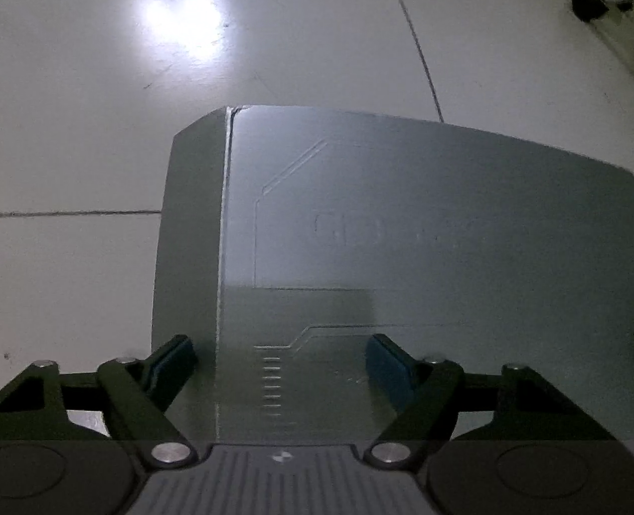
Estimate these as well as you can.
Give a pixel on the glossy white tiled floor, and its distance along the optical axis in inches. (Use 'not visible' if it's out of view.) (34, 133), 8.2 inches
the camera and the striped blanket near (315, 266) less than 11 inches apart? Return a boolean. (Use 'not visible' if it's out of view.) not visible
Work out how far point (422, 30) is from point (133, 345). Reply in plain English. Taking depth into account, point (422, 30) and point (133, 345) are 13.4 inches apart.
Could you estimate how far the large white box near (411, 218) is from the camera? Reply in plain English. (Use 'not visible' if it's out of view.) The large white box near (411, 218) sits 7.1 inches from the camera.
